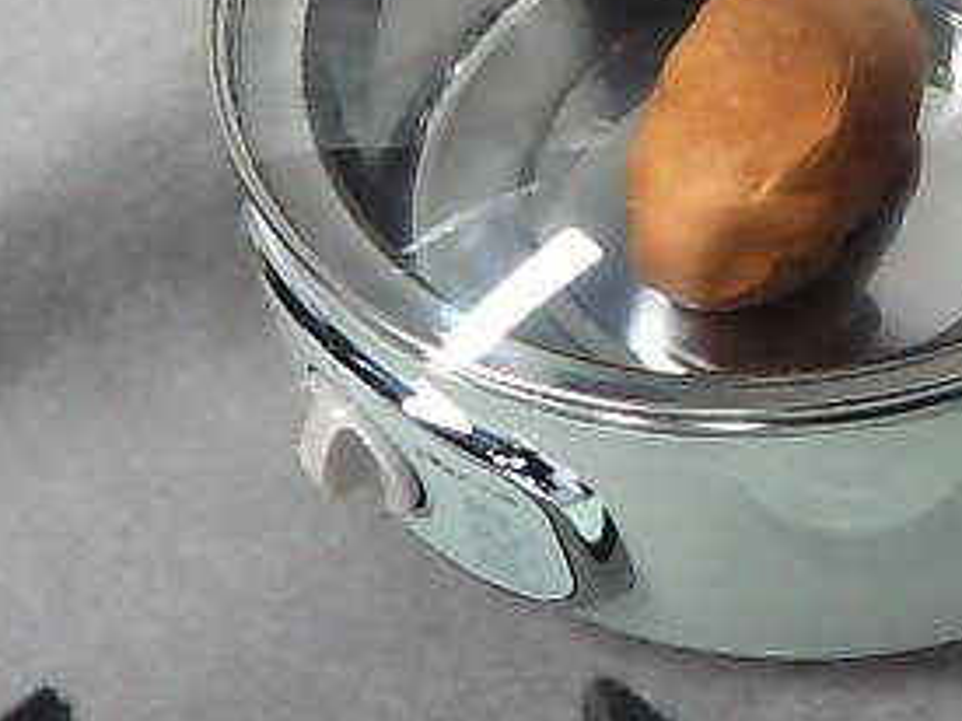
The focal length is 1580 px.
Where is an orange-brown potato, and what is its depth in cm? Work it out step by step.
Location: (774, 131)
Endpoints: (665, 65), (883, 205)
Apparent size = √((883 − 665)² + (205 − 65)²) = 259 px
Actual size ≈ 6.2 cm
Distance = focal length × actual size ÷ apparent size = 1580 × 6.2 ÷ 259 = 37.8 cm
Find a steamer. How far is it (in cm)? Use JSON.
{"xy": [816, 470], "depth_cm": 29.1}
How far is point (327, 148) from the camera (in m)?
0.364
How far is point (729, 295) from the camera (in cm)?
37.5
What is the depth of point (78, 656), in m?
0.451
